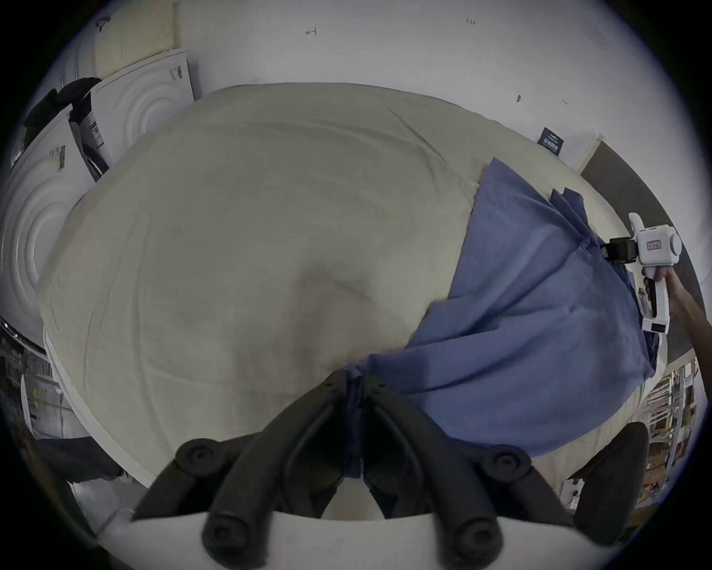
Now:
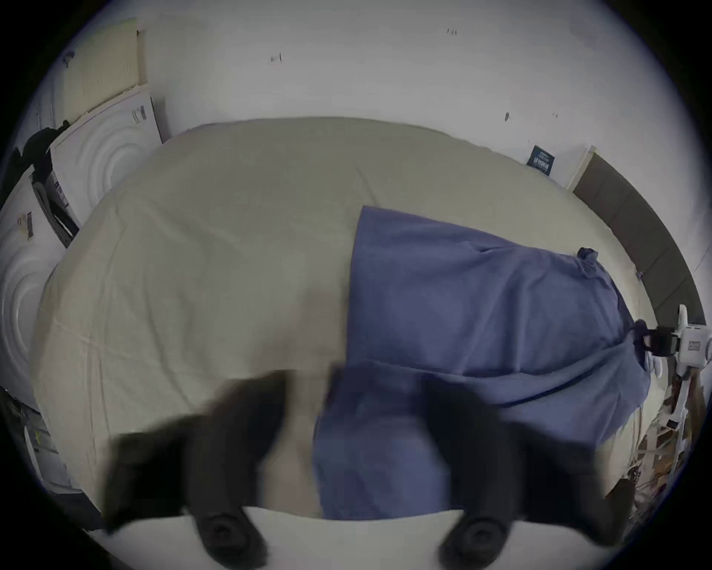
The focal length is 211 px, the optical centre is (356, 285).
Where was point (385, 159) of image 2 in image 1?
[413, 111]
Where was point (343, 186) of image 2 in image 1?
[384, 118]
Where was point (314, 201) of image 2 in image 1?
[365, 121]
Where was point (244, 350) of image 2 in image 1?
[327, 173]
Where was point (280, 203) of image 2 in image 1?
[340, 119]
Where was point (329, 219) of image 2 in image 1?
[379, 130]
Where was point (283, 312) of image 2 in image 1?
[355, 160]
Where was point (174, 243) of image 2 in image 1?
[251, 134]
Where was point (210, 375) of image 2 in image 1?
[297, 185]
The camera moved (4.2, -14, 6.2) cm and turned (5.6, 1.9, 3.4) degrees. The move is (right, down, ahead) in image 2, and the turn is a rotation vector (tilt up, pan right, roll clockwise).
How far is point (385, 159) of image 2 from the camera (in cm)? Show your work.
In image 1: (413, 111)
Lens distortion: too large to triangulate
Estimated depth ≈ 35.5 cm
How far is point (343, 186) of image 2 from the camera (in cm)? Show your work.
In image 1: (384, 118)
Lens distortion: too large to triangulate
Estimated depth ≈ 27.3 cm
